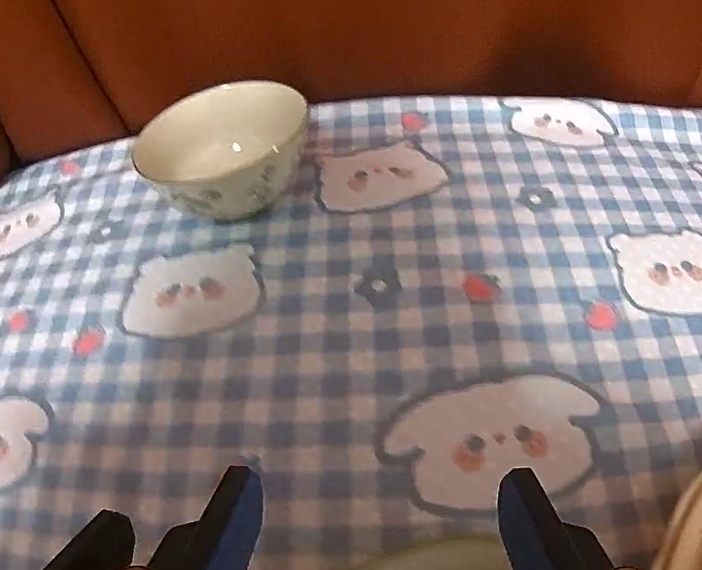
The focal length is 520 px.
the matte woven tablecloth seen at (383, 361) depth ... 29.6 centimeters.
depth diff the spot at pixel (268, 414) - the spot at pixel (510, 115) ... -16.3 centimeters.
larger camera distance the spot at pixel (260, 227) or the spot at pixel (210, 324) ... The spot at pixel (260, 227).
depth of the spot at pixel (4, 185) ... 47.7 centimeters.
